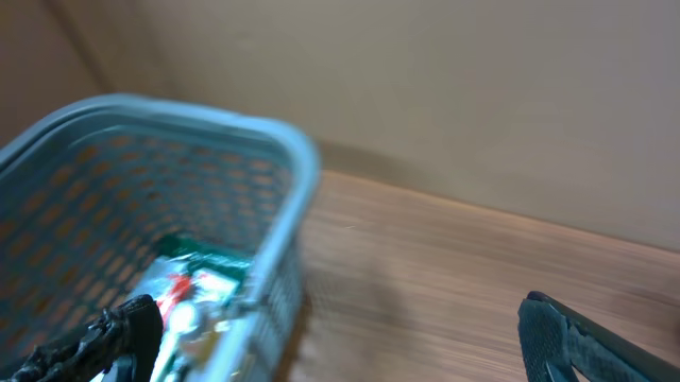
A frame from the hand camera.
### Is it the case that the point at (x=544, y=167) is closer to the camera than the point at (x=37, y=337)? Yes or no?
no

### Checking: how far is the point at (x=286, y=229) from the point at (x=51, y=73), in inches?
21.2 inches

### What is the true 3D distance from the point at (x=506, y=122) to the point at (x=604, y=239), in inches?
11.0 inches

